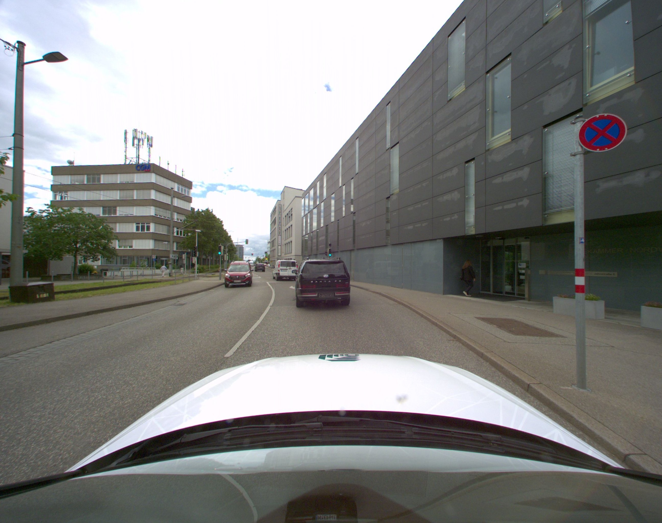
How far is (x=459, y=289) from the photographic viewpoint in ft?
41.1

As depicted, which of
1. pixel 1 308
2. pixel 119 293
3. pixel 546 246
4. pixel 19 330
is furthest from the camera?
pixel 119 293

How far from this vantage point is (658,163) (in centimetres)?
577

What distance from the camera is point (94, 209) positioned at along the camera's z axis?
166 feet

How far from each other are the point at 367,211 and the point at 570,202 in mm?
13088

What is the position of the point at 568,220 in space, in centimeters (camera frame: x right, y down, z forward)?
(706, -117, 751)

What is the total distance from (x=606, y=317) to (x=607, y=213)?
2.89 metres

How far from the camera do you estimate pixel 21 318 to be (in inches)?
261

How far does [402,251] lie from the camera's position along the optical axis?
1534 cm

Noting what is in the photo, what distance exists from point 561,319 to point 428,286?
22.1 feet

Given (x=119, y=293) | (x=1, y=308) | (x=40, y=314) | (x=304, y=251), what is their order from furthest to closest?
1. (x=304, y=251)
2. (x=119, y=293)
3. (x=1, y=308)
4. (x=40, y=314)

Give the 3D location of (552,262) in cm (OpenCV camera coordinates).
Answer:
(900, 11, 1026)

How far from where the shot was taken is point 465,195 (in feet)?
35.8

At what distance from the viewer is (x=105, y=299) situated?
10232 mm

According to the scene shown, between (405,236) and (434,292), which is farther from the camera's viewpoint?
(405,236)

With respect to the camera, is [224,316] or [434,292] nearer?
[224,316]

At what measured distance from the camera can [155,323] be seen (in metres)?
6.81

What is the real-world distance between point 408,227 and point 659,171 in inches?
368

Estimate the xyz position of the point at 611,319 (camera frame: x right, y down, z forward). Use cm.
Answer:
(753, 160, 676)

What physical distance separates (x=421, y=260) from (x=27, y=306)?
16.1 m

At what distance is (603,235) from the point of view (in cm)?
893

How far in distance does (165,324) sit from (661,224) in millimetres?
15078

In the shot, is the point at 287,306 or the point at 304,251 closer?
the point at 287,306
